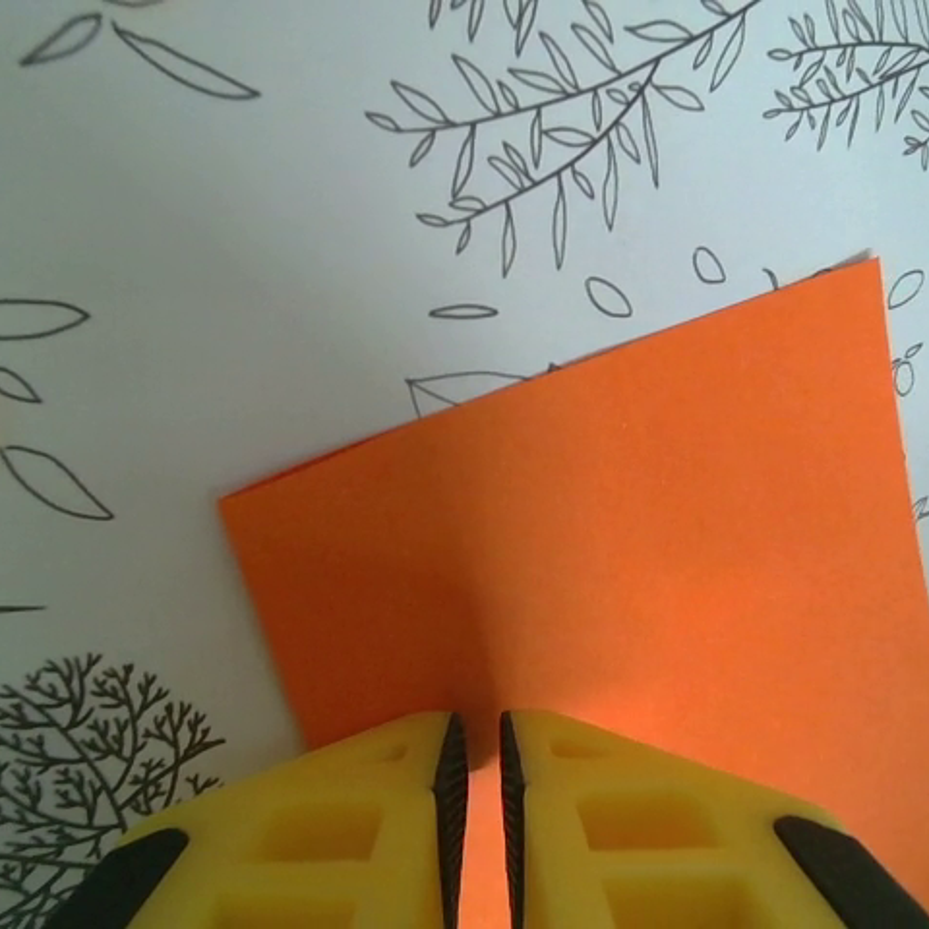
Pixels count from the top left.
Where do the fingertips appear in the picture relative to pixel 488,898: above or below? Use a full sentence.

The fingertips appear above pixel 488,898 in the picture.

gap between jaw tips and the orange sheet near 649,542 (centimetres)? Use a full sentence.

The distance separating the orange sheet near 649,542 from the fingertips is 3.4 cm.

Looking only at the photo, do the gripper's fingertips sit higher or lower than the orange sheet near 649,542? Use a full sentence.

In the photo, the gripper's fingertips appear lower than the orange sheet near 649,542.

